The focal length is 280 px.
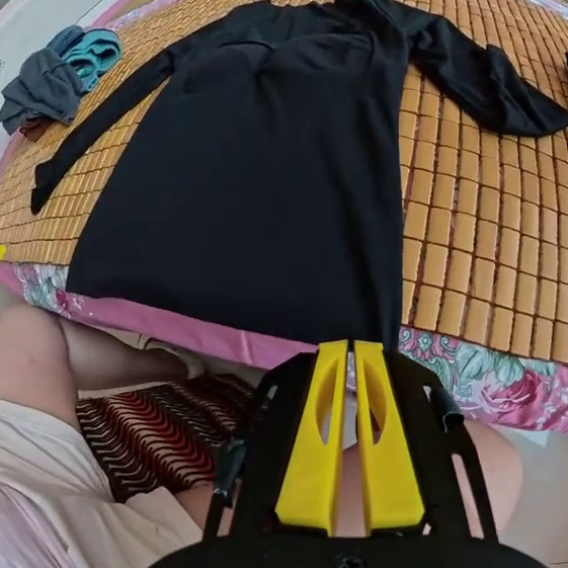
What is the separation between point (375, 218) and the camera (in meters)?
0.257

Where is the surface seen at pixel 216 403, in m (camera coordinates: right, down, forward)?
(-0.135, 0.216, 0.503)

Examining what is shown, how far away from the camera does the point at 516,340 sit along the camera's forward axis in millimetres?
194

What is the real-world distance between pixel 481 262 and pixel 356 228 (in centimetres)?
12.1

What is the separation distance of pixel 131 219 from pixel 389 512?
1.292ft

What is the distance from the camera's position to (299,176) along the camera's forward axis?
0.935ft

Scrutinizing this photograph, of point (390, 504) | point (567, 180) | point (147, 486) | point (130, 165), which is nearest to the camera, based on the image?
point (390, 504)

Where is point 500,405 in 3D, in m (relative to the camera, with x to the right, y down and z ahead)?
(0.206, 0.111, 0.201)

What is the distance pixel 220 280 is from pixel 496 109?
0.370 meters

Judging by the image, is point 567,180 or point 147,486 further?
point 147,486

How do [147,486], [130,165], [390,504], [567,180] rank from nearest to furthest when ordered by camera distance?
[390,504] < [567,180] < [147,486] < [130,165]

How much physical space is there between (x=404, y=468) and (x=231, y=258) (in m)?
0.263

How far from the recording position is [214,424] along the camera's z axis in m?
0.440

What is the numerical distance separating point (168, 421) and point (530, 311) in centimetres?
49.4

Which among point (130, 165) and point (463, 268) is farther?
point (130, 165)

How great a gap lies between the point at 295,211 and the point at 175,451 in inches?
13.47

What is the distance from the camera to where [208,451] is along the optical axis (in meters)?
0.372

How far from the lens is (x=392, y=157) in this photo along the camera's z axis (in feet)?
0.872

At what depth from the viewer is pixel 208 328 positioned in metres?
0.306

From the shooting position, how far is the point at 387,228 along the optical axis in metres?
0.252

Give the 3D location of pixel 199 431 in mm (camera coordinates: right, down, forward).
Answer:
(-143, 222, 406)

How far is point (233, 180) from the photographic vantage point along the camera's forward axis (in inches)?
12.16

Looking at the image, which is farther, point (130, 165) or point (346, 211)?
point (130, 165)
